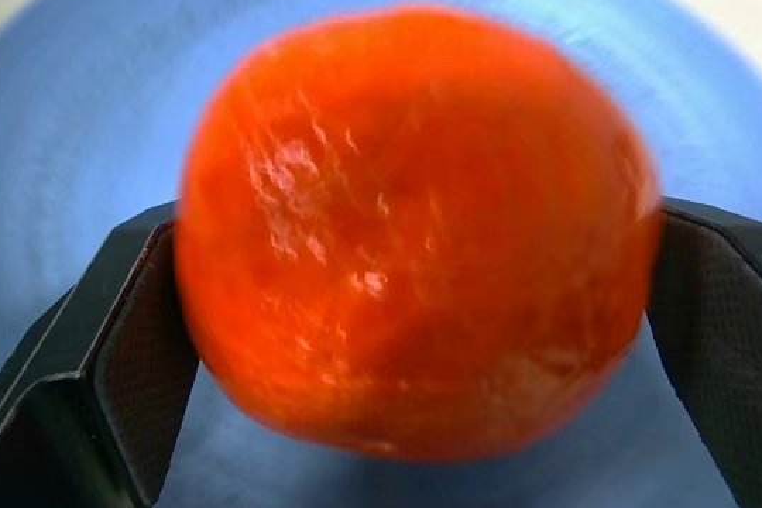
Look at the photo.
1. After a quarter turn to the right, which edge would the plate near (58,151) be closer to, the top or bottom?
Top.
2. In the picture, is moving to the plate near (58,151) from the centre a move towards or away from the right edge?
Away from.
